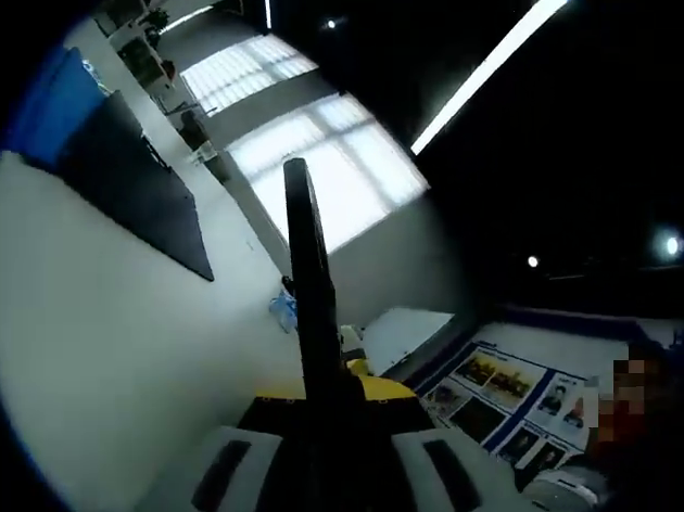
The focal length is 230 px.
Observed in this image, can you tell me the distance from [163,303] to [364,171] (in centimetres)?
255.1

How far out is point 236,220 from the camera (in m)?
1.121

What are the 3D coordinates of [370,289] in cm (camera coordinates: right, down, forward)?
(29.2, 33.5, 230.3)

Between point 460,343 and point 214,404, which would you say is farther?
point 460,343

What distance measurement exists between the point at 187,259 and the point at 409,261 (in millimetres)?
2318

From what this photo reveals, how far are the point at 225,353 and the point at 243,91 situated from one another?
11.989 ft

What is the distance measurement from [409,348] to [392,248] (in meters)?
1.550

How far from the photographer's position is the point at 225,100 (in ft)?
8.057

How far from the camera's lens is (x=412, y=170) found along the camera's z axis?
2.568 m

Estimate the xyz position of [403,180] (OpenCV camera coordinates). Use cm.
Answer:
(71.9, -89.2, 253.1)

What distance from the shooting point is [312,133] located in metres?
2.493

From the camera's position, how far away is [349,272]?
7.548ft

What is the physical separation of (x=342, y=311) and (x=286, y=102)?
9.070ft

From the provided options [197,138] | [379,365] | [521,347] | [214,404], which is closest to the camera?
[214,404]

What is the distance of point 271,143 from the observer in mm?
2424

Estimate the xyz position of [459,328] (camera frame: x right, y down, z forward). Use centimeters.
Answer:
(140.8, 83.8, 237.4)

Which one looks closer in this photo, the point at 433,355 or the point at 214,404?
the point at 214,404

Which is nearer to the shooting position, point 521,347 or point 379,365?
point 379,365

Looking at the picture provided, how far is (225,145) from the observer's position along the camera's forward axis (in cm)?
235.2

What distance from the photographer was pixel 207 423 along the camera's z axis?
12.8cm

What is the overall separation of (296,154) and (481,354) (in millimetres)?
2881

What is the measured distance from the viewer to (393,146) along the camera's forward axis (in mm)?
2587

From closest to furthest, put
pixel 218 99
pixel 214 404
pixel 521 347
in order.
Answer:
1. pixel 214 404
2. pixel 521 347
3. pixel 218 99
